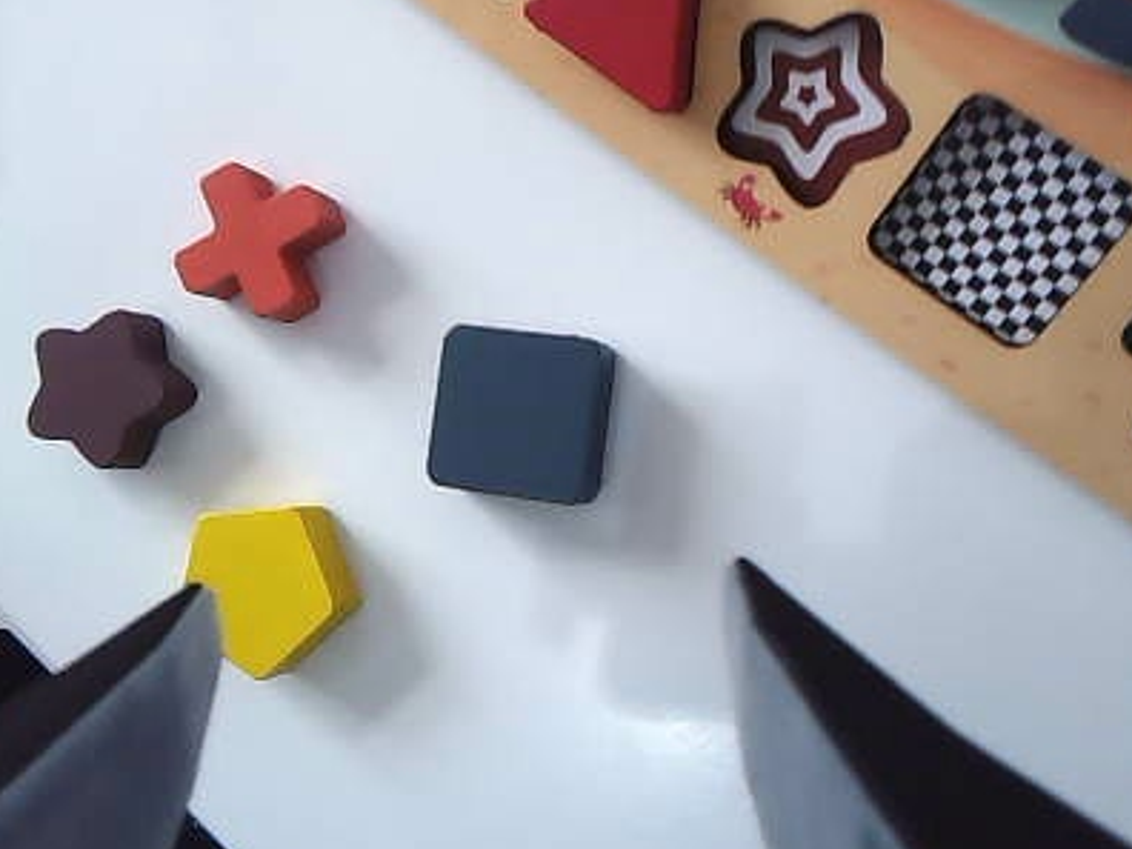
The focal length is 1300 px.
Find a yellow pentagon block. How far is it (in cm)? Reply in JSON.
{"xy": [275, 587], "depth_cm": 26.7}
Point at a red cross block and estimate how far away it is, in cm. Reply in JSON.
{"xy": [264, 244], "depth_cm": 27.3}
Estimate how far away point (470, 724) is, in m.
0.27
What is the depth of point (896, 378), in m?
0.24
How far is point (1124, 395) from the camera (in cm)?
22.5
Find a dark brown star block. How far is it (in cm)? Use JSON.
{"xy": [107, 387], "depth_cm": 28.1}
